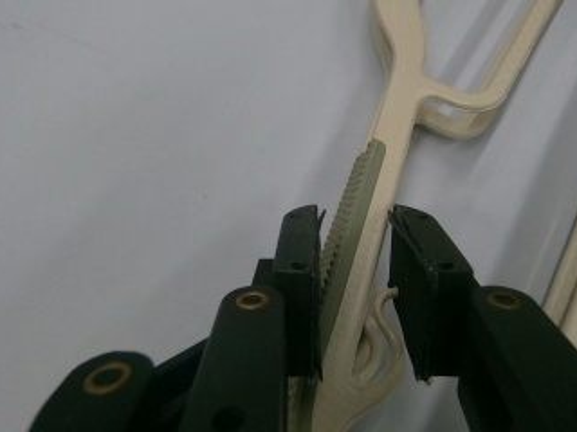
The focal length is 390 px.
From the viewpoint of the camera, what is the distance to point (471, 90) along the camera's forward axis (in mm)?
144

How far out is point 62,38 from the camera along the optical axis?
165mm

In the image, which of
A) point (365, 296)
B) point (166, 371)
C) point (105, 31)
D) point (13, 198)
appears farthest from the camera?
point (105, 31)

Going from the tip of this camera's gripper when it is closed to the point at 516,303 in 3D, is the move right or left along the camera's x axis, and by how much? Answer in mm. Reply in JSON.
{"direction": "right", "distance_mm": 21}

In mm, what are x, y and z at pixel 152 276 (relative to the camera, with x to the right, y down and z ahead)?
(-43, 19, 127)

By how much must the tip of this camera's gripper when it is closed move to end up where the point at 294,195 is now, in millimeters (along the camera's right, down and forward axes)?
(-16, -13, 22)

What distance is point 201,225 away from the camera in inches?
5.19

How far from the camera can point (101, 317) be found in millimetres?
123

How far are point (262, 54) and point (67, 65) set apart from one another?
0.08 metres

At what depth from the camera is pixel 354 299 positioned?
91mm

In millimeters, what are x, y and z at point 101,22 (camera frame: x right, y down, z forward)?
(-78, -81, 168)

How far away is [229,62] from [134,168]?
56 millimetres

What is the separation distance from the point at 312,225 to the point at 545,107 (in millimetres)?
113

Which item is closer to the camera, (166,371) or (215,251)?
(166,371)

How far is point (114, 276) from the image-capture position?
0.418 ft

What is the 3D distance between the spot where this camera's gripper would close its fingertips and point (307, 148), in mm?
43

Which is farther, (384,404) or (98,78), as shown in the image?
(98,78)

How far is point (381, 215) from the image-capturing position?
10.0cm

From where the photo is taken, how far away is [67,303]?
125 millimetres

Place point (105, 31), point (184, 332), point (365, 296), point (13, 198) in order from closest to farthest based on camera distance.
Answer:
point (365, 296) → point (184, 332) → point (13, 198) → point (105, 31)

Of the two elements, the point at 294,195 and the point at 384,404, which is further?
the point at 294,195

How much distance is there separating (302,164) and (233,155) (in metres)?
0.03

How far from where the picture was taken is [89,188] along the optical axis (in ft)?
0.46

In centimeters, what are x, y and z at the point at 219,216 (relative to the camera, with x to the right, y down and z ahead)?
(-2.3, 0.0, 13.3)

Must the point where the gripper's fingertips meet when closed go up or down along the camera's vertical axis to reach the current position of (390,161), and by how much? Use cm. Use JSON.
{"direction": "up", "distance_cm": 2.2}

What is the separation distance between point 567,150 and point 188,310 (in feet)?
0.46

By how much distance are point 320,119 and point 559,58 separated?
0.329ft
